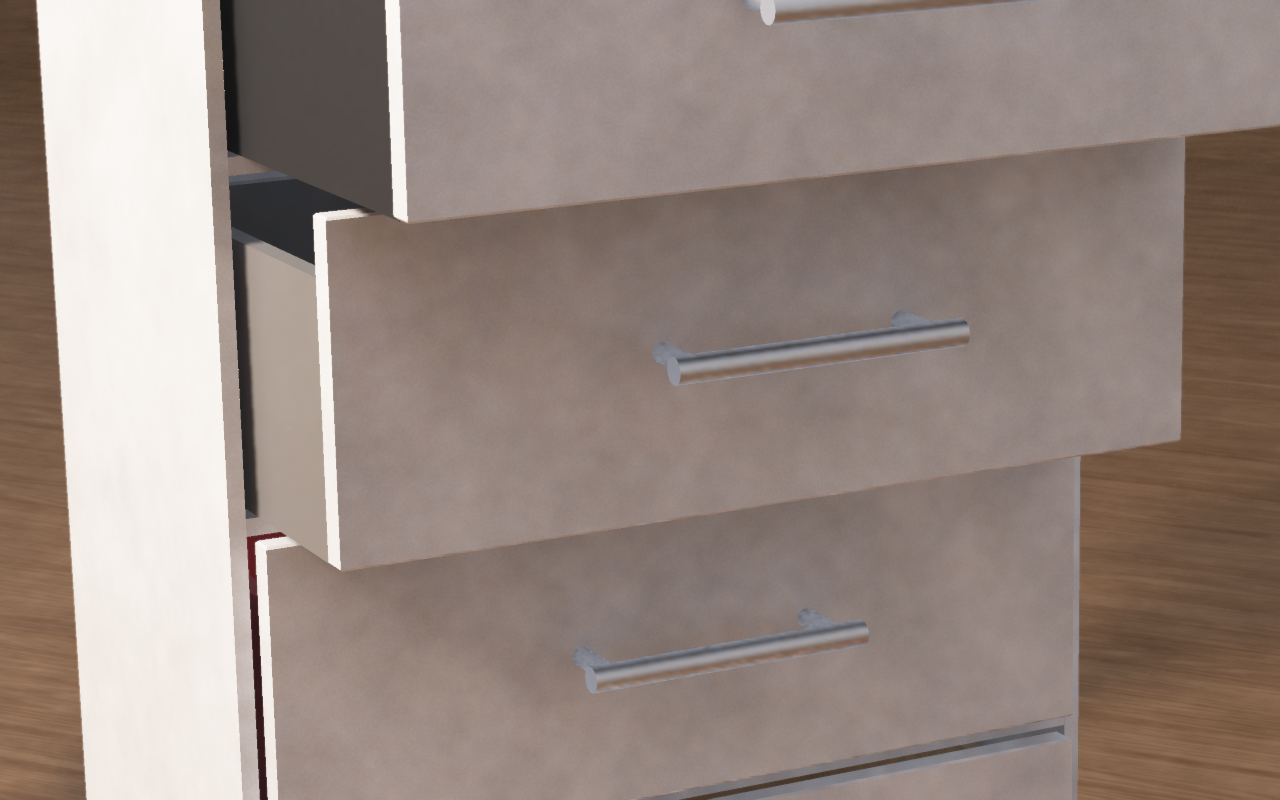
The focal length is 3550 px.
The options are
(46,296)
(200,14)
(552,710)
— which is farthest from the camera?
(46,296)

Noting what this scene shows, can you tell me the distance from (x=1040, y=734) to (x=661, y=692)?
0.217m

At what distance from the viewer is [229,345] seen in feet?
4.463

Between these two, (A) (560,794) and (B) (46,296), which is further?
(B) (46,296)

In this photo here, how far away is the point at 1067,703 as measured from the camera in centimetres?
156.0

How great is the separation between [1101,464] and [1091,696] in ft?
2.097

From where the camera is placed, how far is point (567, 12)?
121.1 cm

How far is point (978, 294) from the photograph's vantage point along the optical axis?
1401 millimetres

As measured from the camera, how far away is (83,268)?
150.5 centimetres

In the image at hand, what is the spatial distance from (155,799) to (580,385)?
0.310 m

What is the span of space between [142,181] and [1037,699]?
452 mm

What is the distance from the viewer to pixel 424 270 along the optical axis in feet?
4.236

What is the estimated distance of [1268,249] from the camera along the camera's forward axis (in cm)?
401.4

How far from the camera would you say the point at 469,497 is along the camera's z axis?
1.318 m

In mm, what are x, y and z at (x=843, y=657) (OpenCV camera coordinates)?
(86, 109, 1502)

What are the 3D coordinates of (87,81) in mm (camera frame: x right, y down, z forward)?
(-228, -132, 1467)

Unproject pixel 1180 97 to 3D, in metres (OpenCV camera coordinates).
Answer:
(0.203, -0.113, 1.331)

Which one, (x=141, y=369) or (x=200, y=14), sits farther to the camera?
(x=141, y=369)

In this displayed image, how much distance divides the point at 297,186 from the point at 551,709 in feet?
0.808

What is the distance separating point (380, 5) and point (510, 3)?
0.044m

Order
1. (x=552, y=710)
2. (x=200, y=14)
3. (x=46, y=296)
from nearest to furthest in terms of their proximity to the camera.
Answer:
(x=200, y=14) → (x=552, y=710) → (x=46, y=296)

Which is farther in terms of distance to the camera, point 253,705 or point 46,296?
point 46,296

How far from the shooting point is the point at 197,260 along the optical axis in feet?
4.492
